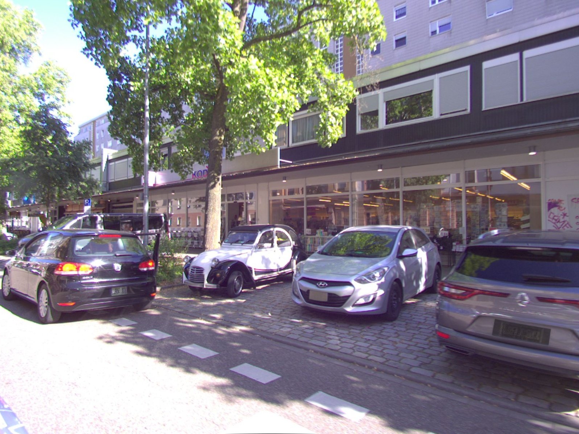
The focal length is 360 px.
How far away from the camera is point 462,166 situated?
12339 mm

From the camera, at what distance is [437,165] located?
506 inches

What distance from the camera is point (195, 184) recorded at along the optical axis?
1843 centimetres

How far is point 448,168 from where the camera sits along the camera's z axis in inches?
496

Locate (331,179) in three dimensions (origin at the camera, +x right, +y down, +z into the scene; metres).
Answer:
(1.80, -1.58, 15.58)

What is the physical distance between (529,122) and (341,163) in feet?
18.8

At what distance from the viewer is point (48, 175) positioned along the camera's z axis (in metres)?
19.7

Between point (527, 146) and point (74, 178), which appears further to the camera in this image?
point (74, 178)

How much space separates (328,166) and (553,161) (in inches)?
264

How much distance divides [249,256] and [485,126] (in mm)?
9005

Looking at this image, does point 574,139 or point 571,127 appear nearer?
point 571,127

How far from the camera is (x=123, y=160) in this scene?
92.1 ft

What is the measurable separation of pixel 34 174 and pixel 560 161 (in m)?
25.8

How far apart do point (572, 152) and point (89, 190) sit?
2178cm

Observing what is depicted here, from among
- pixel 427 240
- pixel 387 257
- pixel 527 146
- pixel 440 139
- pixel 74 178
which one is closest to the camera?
pixel 387 257

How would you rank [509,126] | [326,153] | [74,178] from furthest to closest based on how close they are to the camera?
[74,178]
[326,153]
[509,126]

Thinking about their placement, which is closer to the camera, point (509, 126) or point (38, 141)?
point (509, 126)

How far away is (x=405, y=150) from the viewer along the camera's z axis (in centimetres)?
1358

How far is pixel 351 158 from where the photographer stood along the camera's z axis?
497 inches

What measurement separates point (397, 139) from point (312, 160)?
397 cm

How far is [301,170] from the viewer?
14028mm

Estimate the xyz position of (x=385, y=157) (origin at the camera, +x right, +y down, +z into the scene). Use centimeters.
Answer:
(310, -189, 1188)

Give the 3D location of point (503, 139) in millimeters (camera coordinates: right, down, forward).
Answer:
(5611, -1975, 9743)
